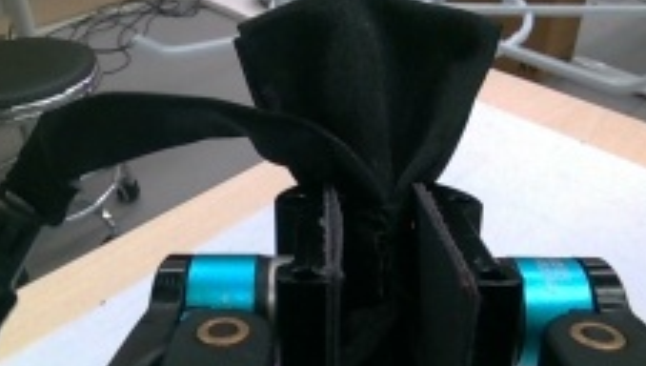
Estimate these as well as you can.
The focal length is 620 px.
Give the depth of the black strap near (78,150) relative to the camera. 11.3 cm
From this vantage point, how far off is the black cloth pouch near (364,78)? 8.9 cm
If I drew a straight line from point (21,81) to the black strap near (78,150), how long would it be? 115.6 cm
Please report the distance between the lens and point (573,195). 48.9 cm
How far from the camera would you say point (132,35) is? 236.7 cm
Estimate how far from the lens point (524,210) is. 47.5 cm
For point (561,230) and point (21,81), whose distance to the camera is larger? point (21,81)
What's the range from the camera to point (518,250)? 43.7 cm
